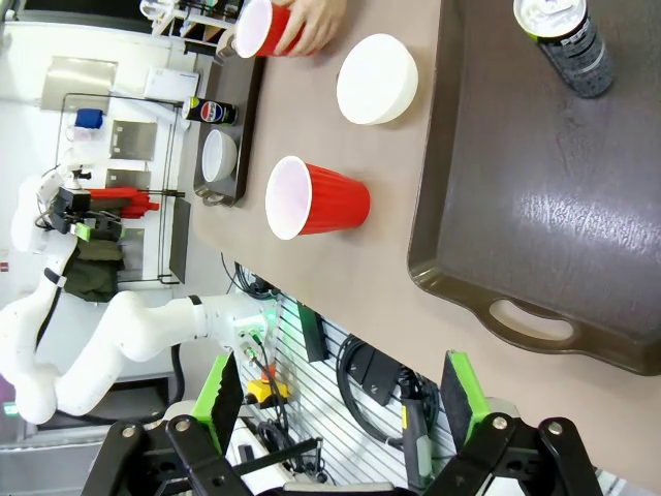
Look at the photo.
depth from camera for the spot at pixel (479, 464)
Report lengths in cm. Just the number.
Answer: 8.1
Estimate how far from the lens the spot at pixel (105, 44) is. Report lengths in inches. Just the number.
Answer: 106.0
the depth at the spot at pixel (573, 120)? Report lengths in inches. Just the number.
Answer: 10.5
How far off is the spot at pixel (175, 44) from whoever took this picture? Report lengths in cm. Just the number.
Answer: 310.6
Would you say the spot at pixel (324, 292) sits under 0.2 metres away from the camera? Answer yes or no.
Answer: No.
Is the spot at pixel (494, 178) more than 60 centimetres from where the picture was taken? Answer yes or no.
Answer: No.
